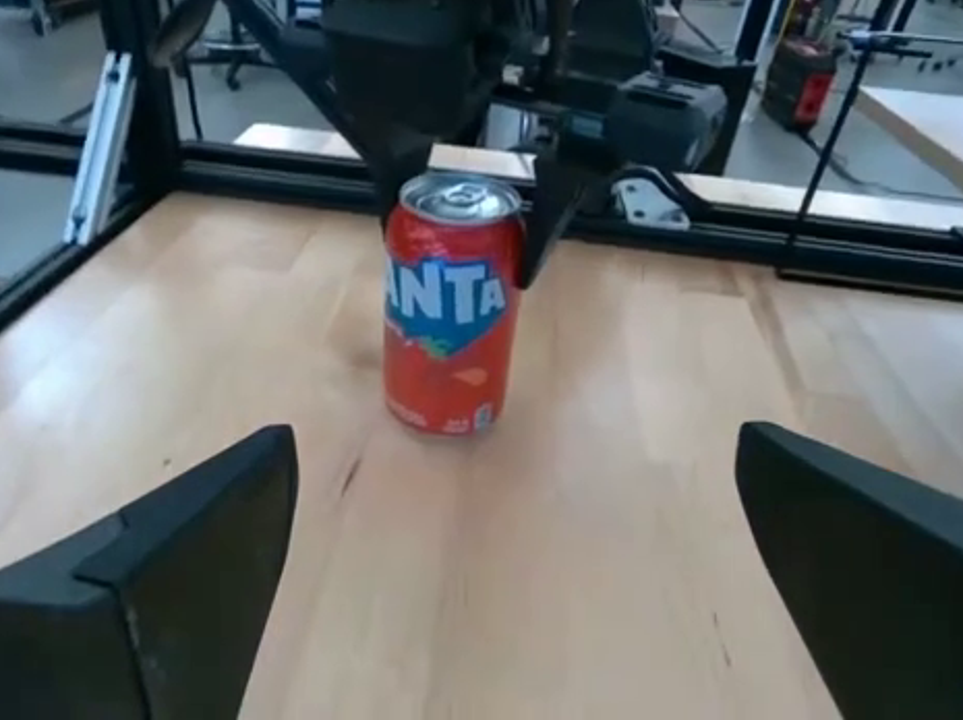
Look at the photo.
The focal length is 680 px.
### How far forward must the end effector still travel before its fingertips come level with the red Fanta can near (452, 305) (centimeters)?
19.1

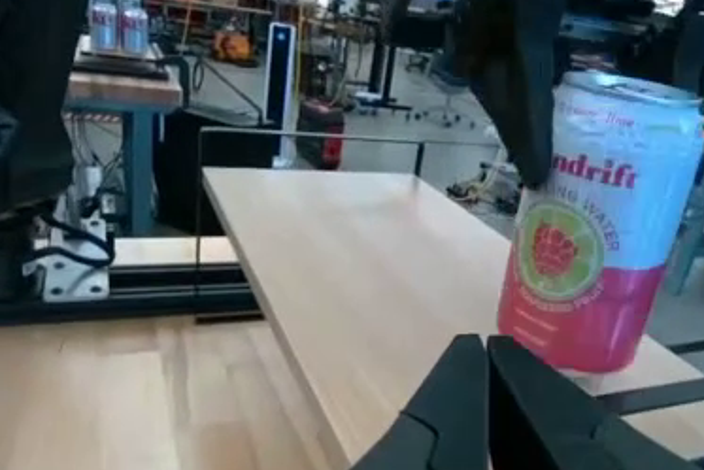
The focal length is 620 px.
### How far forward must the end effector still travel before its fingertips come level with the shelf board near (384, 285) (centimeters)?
22.2

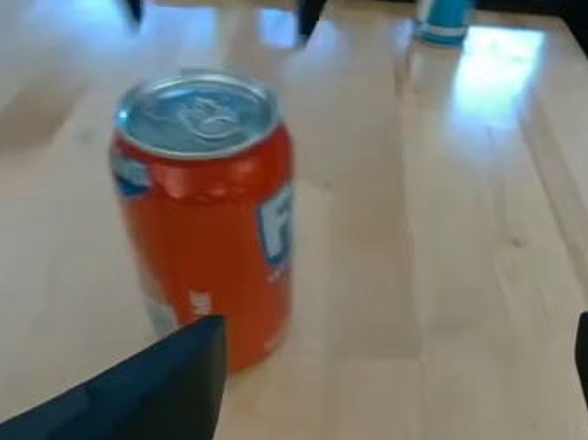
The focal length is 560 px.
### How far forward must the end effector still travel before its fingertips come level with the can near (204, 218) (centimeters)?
8.1

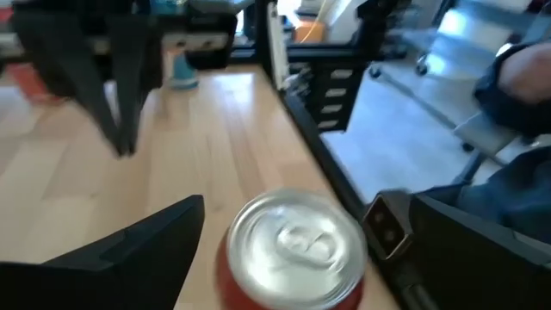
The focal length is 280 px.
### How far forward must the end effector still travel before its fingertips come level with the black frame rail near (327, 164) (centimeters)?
22.0

